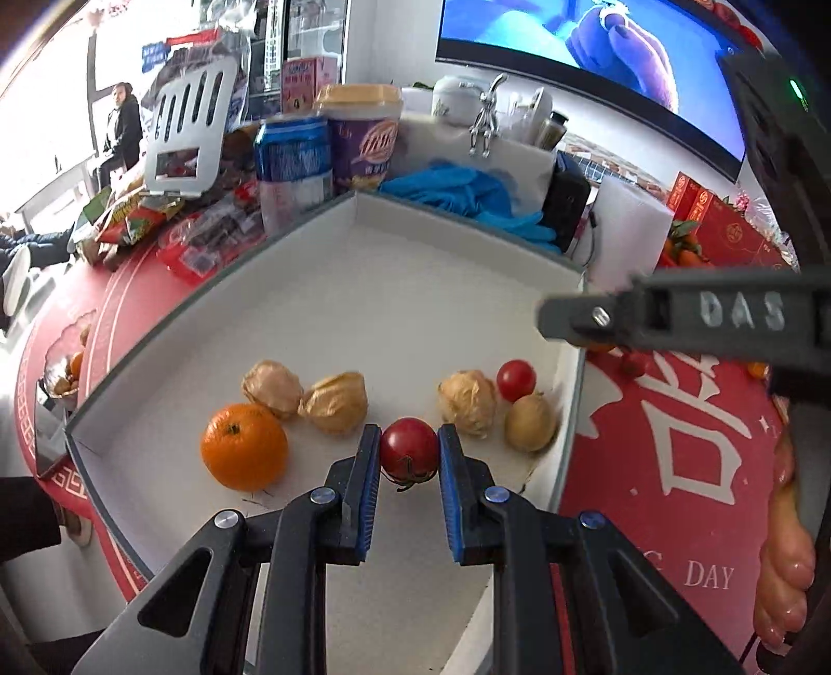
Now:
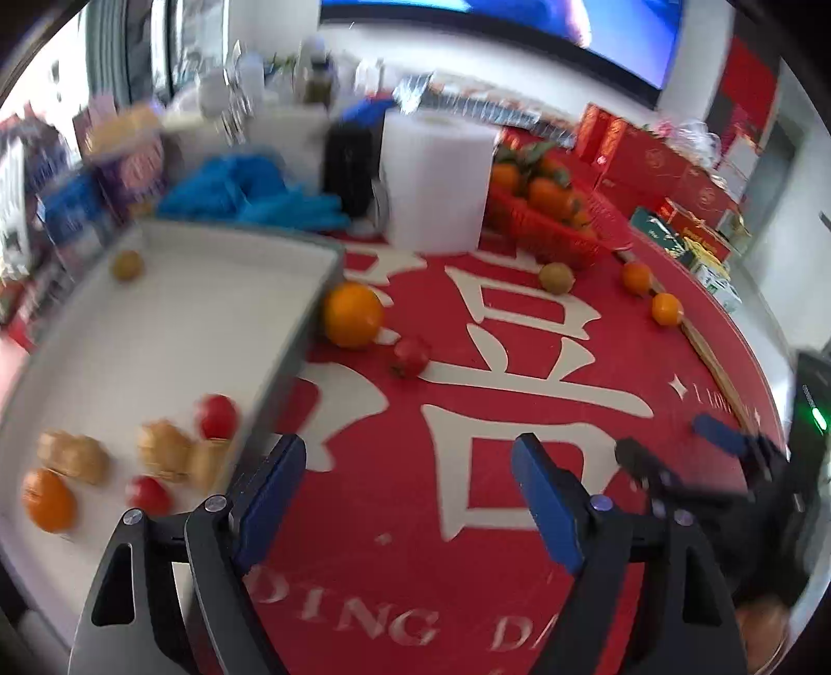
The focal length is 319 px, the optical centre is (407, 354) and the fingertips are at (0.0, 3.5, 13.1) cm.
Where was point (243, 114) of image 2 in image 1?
[491, 134]
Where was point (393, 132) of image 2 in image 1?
[609, 192]
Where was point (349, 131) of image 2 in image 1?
[573, 179]
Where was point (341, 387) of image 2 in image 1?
[592, 379]
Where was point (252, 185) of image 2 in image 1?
[485, 196]
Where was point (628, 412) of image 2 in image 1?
[739, 431]
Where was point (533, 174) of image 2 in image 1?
[682, 246]
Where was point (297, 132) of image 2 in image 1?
[534, 167]
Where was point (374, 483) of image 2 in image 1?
[624, 450]
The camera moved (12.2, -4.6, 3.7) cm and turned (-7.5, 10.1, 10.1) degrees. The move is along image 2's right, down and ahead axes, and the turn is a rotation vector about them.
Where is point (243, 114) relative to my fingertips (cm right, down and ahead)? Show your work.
Match in image 1: (491, 134)
Lens distortion: too large to triangulate
Estimated depth ≈ 16.6 cm
Right of the camera ≈ -12.4 cm
Down from the camera ≈ -18.2 cm
From the fingertips = (right, down, depth) - fingertips = (-12.4, -18.2, 16.6) - (0.0, 3.5, 13.1) = (-12.4, -21.7, 3.5) cm
Between the fingers? no
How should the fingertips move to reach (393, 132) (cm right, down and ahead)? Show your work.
Match in image 1: (609, 192)
Lens distortion: too large to triangulate
Estimated depth ≈ 17.2 cm
Right of the camera ≈ -0.9 cm
Down from the camera ≈ -14.5 cm
From the fingertips = (right, down, depth) - fingertips = (-0.9, -14.5, 17.2) - (0.0, 3.5, 13.1) = (-0.9, -18.0, 4.1) cm
Between the fingers? no
